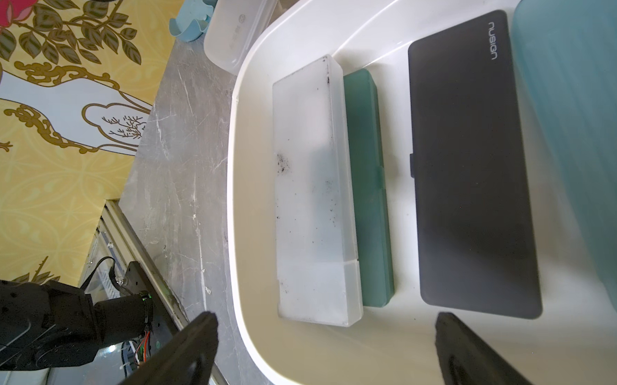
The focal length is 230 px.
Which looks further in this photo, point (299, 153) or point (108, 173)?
point (108, 173)

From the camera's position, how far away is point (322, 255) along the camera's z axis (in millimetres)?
187

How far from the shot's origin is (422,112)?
182 millimetres

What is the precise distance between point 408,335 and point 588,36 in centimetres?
22.5

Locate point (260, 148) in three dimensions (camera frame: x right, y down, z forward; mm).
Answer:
(-49, -43, 248)

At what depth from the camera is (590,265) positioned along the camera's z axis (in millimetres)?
135

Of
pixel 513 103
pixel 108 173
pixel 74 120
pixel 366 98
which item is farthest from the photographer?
pixel 108 173

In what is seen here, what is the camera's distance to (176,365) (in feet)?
0.255

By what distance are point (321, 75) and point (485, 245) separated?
178 mm

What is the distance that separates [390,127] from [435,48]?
0.219 feet

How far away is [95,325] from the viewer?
34.4 centimetres

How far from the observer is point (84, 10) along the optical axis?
451mm

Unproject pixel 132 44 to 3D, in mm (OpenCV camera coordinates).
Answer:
(-369, -290, 512)

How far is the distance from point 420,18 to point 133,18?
1.884ft

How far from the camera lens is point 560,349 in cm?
13.7

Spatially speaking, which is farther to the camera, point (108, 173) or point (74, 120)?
point (108, 173)

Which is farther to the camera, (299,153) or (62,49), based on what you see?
(62,49)

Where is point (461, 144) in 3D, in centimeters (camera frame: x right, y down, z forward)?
(11.2, -3.3, 16.4)

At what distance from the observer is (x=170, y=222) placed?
16.65 inches

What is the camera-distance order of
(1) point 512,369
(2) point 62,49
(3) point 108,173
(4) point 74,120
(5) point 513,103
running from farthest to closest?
(3) point 108,173 → (4) point 74,120 → (2) point 62,49 → (5) point 513,103 → (1) point 512,369

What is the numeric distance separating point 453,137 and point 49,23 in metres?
0.659

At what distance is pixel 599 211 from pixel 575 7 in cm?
12.4

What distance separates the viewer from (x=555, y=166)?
148mm
